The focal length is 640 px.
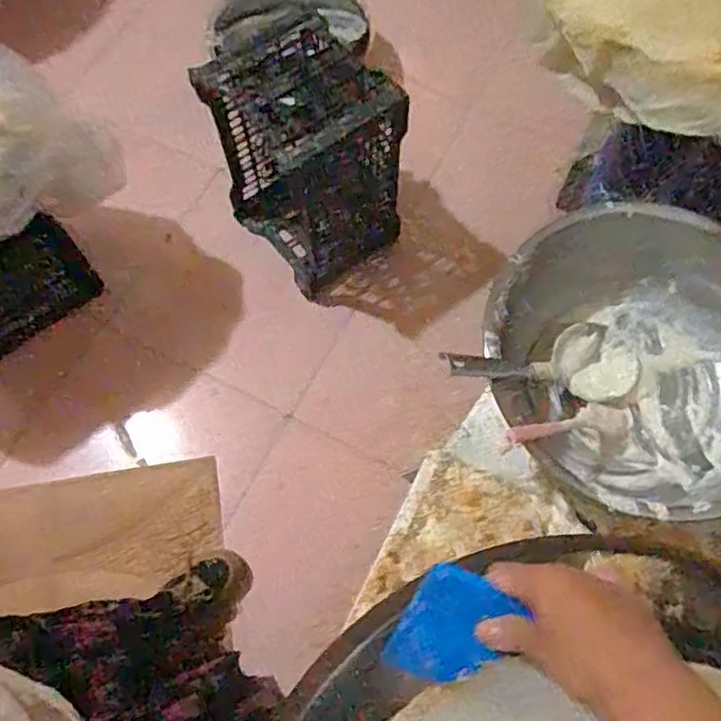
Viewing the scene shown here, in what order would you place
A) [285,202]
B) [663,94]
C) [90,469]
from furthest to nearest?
[285,202]
[90,469]
[663,94]

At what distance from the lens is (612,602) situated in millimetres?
384

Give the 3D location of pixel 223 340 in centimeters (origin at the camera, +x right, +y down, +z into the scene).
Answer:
(-33.8, -4.4, 161.0)

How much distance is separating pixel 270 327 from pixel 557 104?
0.887 m

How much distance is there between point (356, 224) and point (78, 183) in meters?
0.613

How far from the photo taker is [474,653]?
1.400 feet

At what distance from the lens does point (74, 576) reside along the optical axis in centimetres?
128.0

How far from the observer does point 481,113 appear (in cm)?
170.4

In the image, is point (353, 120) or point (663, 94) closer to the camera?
point (663, 94)

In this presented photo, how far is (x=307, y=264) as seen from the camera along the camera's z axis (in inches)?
63.72

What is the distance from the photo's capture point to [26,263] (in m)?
1.396

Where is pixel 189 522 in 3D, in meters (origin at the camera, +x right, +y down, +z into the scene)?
(-0.361, 0.345, 1.355)

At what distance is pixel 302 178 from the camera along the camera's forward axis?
154.1 centimetres

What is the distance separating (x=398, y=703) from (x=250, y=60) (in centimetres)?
123.4

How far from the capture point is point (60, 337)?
156.2 centimetres

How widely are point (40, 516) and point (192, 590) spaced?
419 millimetres

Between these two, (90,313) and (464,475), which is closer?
(464,475)

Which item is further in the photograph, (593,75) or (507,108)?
(507,108)

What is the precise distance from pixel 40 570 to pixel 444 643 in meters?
1.118

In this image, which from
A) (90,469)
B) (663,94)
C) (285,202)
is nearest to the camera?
(663,94)

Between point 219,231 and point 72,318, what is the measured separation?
1.333 feet

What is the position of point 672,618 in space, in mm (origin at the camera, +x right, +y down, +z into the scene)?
(232, 192, 464)

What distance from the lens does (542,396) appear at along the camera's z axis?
80.1 cm
